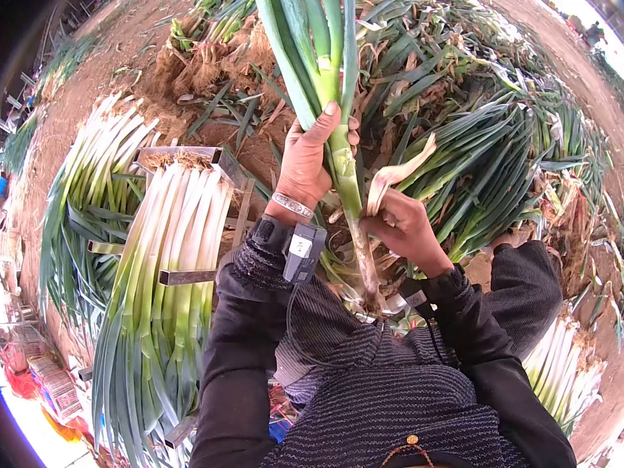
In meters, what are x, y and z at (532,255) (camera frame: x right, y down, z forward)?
(0.588, 0.053, 0.442)

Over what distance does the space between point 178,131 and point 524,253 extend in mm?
1261

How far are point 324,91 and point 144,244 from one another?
50.8 centimetres

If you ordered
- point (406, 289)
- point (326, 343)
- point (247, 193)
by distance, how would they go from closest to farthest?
1. point (406, 289)
2. point (326, 343)
3. point (247, 193)

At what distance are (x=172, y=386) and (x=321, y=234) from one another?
52.4cm

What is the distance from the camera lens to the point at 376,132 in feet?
2.576

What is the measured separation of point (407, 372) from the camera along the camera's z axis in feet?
0.835

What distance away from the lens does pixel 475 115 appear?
636 mm

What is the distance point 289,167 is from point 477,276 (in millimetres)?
800

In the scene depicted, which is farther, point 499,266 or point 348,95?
point 499,266

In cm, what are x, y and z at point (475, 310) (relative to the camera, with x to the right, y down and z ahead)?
(22.8, 10.8, 27.0)

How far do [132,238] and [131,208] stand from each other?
0.407 meters

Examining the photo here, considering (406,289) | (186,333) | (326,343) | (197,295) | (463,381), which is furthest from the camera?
(197,295)

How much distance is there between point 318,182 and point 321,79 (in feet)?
0.432

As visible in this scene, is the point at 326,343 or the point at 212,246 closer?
the point at 326,343

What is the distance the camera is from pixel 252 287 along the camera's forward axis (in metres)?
0.288

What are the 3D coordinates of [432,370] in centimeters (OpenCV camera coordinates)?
(15.2, 17.7, 24.5)

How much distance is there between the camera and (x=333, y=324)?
390mm

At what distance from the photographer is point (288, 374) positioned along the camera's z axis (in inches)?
14.12

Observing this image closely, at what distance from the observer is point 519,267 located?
44.2 cm

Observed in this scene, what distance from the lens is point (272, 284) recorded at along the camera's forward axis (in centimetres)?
29.8

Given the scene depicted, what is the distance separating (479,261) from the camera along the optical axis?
2.317 ft

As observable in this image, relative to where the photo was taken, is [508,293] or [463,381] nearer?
[463,381]
